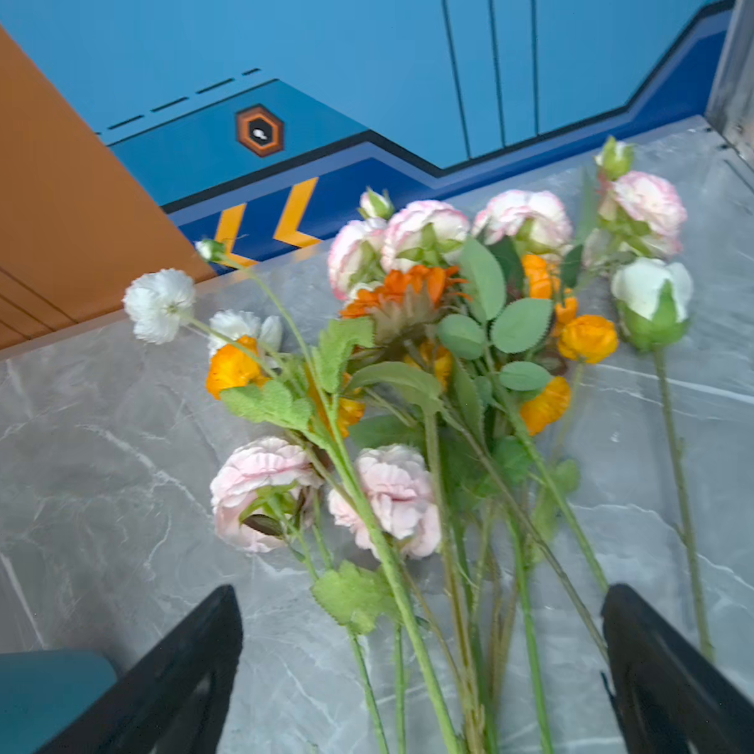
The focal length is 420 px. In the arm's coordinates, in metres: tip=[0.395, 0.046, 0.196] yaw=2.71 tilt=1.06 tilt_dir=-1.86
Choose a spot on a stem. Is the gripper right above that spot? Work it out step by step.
Stem: at (659, 354)
Spot straight below the gripper: (499, 636)
Error right in the picture ≈ 0.124 m
Error up in the picture ≈ 0.146 m
Picture right, in the arm's axes = (cos(yaw), sin(yaw)) = (cos(2.71), sin(2.71)) = (-0.908, 0.418)
Picture up, in the arm's axes = (-sin(yaw), cos(yaw)) = (-0.418, -0.908)
Move = error right * picture right + error up * picture up = 0.124 * (-0.908, 0.418) + 0.146 * (-0.418, -0.908) = (-0.174, -0.081) m
Goal = tip + move = (0.395, 0.046) + (-0.174, -0.081) = (0.221, -0.035) m
Distance to move = sqrt((-0.174)^2 + (-0.081)^2) = 0.192 m
Lined up (within 0.02 m)? 0.192 >= 0.02, so no
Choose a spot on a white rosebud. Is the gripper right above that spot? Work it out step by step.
White rosebud: at (161, 296)
Spot straight below the gripper: (499, 636)
Error right in the picture ≈ -0.265 m
Error up in the picture ≈ 0.247 m
Picture right, in the arm's axes = (cos(yaw), sin(yaw)) = (cos(2.71), sin(2.71)) = (-0.908, 0.418)
Picture up, in the arm's axes = (-sin(yaw), cos(yaw)) = (-0.418, -0.908)
Move = error right * picture right + error up * picture up = -0.265 * (-0.908, 0.418) + 0.247 * (-0.418, -0.908) = (0.137, -0.335) m
Goal = tip + move = (0.395, 0.046) + (0.137, -0.335) = (0.532, -0.289) m
Distance to move = sqrt(0.137^2 + (-0.335)^2) = 0.362 m
Lined up (within 0.02 m)? 0.362 >= 0.02, so no
